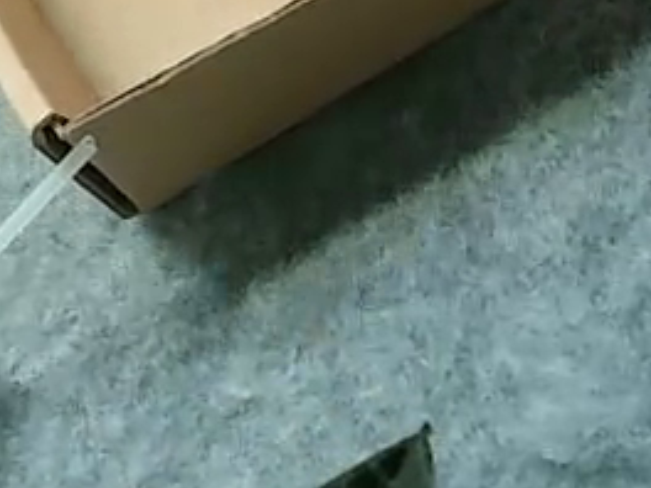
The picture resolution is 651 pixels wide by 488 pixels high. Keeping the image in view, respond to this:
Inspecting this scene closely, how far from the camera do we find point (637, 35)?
215 millimetres

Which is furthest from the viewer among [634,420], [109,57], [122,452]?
[109,57]

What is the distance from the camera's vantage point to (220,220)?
22.2cm

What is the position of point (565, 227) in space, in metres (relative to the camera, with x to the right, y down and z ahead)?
(0.045, -0.003, 0.207)

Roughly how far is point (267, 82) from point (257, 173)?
25mm

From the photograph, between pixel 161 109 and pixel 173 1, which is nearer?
pixel 161 109

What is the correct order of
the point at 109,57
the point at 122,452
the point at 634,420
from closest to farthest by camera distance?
1. the point at 634,420
2. the point at 122,452
3. the point at 109,57

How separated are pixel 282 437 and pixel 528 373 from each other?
4.7cm

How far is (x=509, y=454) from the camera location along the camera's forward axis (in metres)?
0.196

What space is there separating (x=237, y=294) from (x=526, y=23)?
78 millimetres

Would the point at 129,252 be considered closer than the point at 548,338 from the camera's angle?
No

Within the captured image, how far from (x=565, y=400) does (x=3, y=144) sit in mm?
126

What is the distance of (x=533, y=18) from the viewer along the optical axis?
221 millimetres

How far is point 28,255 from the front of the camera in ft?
0.752

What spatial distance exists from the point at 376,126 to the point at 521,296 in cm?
4.5

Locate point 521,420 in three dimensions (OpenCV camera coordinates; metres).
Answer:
(0.035, 0.032, 0.197)

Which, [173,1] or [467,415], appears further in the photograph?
[173,1]

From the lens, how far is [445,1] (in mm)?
214

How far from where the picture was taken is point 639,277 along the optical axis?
20.1cm

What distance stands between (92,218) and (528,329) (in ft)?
0.294

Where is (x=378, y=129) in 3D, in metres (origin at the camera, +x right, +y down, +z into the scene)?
(0.011, -0.023, 0.221)

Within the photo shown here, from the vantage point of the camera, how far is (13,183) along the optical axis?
0.235 metres

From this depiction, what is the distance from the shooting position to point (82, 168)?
19.9 centimetres
